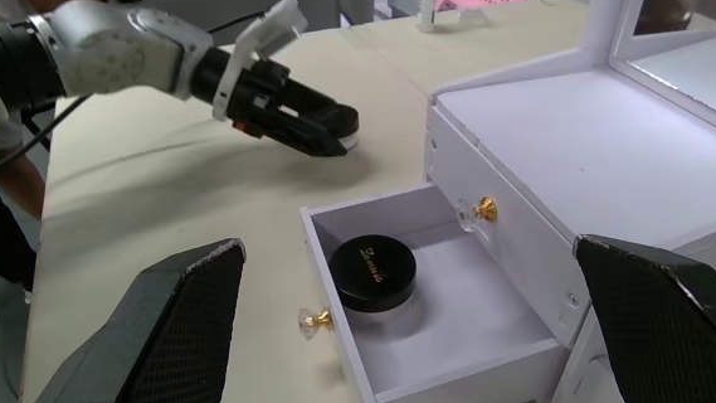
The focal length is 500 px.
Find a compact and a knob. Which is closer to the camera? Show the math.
Compact: pixel (374, 268), depth ≈ 29.5 cm
Knob: pixel (483, 212), depth ≈ 26.0 cm
Depths: 26.0 < 29.5
Closer to the camera: knob
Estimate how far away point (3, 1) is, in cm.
79.2
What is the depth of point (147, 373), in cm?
6.1
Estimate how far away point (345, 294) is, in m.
0.283
